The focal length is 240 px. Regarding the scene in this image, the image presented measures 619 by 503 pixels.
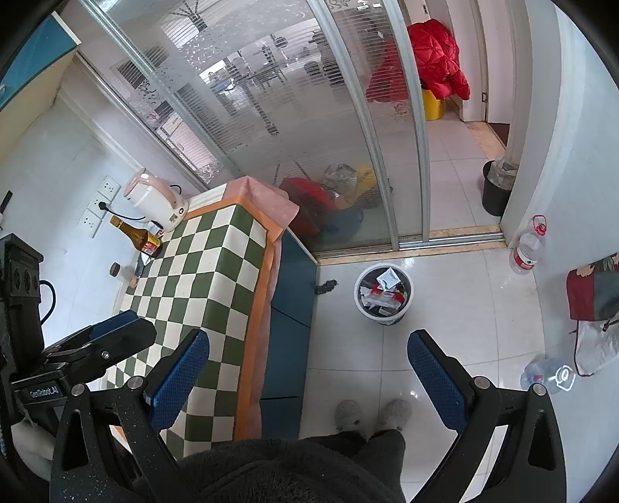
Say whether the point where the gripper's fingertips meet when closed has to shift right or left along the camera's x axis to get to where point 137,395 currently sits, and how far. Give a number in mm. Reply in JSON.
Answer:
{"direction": "left", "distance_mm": 62}

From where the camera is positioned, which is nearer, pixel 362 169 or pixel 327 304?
pixel 362 169

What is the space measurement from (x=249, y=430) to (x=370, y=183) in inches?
37.75

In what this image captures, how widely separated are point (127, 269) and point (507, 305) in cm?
178.1

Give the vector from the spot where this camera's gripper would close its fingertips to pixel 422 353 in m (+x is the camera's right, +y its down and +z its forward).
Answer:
(0.052, 0.005, -0.034)

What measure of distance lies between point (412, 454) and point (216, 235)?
48.26 inches

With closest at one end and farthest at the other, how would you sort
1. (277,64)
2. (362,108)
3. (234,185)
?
(277,64) < (362,108) < (234,185)

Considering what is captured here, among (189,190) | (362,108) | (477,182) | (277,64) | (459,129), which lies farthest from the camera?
(459,129)

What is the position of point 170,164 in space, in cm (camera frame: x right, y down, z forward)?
(-57.6, -41.5, 82.6)

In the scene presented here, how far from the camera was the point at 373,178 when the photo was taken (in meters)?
0.854

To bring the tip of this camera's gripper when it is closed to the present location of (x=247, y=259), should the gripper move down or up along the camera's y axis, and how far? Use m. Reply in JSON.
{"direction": "up", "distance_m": 0.046}

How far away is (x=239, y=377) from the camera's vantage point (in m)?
0.598

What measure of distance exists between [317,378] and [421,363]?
1.142 m

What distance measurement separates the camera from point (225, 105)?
0.614 metres

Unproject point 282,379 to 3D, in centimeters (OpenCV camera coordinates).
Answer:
(-9.6, 45.5, 85.4)

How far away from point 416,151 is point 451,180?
2.718ft

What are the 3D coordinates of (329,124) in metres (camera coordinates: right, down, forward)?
(0.072, -0.436, 0.664)

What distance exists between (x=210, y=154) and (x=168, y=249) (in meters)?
0.399

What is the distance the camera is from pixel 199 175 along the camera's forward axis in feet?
2.972

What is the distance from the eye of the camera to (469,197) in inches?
47.75

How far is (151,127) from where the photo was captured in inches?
25.27

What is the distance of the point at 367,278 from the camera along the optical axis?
101.6 cm

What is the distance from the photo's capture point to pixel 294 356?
97.3cm

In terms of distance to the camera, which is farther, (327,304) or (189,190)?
(327,304)

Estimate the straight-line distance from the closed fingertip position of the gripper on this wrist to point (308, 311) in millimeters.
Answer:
1043

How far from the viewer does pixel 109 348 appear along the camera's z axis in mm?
91

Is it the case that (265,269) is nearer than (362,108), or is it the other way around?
(362,108)
